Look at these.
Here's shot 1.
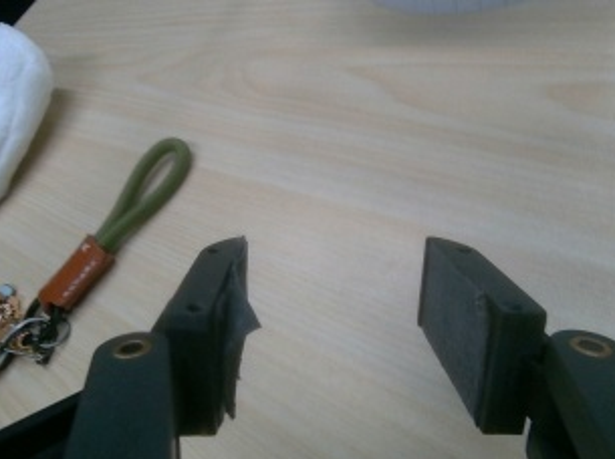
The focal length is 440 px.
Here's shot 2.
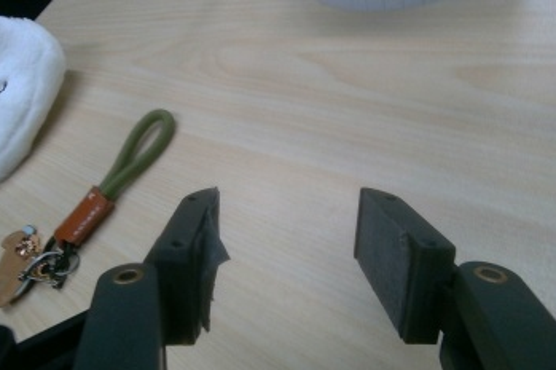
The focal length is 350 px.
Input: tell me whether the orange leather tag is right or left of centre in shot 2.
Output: left
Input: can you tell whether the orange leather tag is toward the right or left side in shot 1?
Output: left
